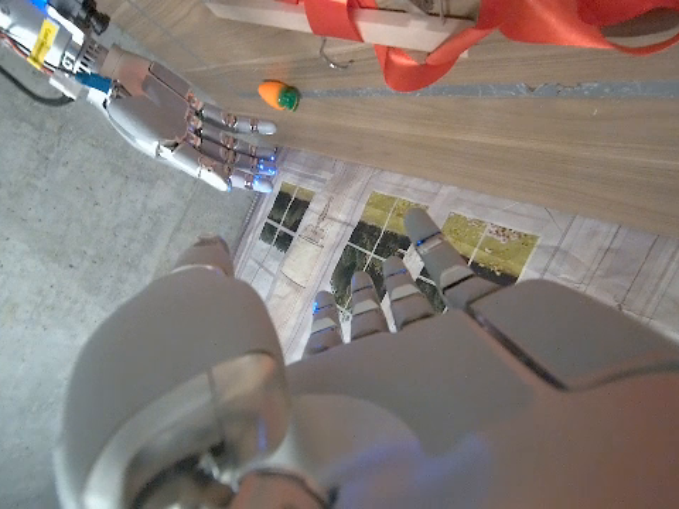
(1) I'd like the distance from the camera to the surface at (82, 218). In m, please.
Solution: It's roughly 0.783 m from the lens.
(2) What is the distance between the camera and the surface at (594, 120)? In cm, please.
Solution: Roughly 32.7 cm from the viewpoint.
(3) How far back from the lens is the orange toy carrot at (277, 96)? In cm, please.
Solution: The orange toy carrot at (277, 96) sits about 56.8 cm away.
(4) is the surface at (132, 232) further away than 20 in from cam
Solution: Yep.
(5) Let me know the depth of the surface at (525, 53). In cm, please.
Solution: Its depth is about 29.2 cm.
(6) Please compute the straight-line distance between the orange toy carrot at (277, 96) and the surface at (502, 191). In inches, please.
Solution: It comes to 16.2 in.
